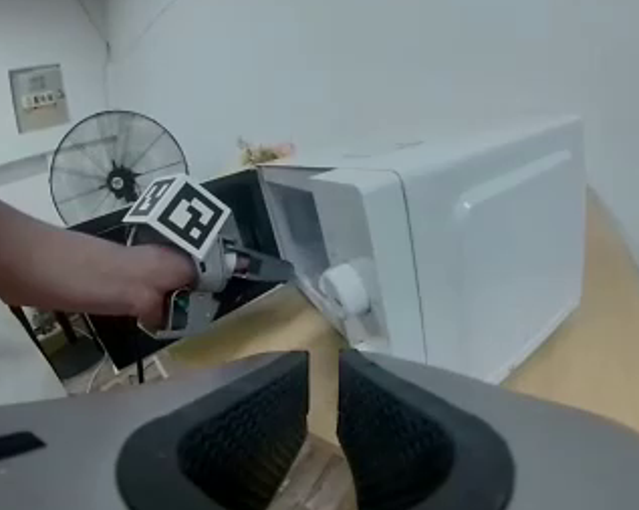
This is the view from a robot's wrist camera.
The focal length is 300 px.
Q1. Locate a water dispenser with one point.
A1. not visible

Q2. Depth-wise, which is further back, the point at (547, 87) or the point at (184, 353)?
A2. point at (547, 87)

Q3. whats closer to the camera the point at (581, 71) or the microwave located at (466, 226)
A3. microwave located at (466, 226)

